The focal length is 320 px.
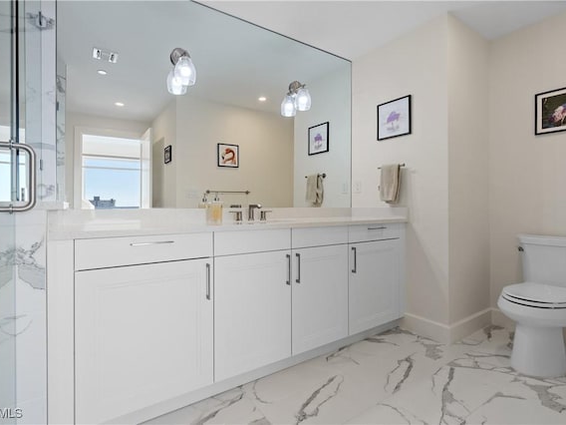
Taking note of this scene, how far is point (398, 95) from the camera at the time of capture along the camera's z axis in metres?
2.62

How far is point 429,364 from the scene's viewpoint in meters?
1.99

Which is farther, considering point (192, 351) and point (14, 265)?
point (192, 351)

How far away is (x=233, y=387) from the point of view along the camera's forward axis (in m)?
1.70

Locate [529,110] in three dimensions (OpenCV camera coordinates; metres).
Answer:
(1.86, -0.77, 2.47)

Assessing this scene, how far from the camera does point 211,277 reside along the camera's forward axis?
156cm

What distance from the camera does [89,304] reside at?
125 cm

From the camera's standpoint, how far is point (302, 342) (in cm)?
190

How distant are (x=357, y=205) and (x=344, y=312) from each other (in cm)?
111

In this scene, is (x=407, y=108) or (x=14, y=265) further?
(x=407, y=108)

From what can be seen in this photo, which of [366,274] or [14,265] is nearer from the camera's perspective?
[14,265]

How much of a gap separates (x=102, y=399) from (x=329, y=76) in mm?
2768

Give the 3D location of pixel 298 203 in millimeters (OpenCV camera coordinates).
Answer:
(125, -78, 2629)

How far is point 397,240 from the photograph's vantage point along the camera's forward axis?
252 centimetres

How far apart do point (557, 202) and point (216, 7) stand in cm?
273

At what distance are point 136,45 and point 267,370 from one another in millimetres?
2044

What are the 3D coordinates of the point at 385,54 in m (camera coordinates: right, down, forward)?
(0.86, -1.33, 2.72)

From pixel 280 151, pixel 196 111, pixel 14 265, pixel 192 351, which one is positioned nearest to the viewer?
pixel 14 265

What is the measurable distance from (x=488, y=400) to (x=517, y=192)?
164cm

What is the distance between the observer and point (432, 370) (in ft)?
6.28

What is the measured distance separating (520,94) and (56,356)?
132 inches

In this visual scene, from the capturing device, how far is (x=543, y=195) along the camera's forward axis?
7.89 ft

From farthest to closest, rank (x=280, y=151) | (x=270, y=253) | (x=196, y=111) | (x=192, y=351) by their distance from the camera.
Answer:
1. (x=280, y=151)
2. (x=196, y=111)
3. (x=270, y=253)
4. (x=192, y=351)
